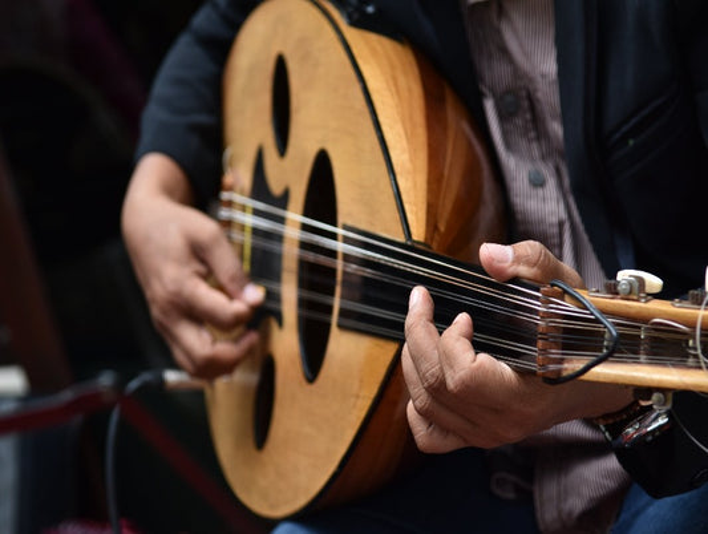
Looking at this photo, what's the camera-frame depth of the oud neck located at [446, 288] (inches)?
34 inches
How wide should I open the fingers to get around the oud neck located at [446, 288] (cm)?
6 centimetres
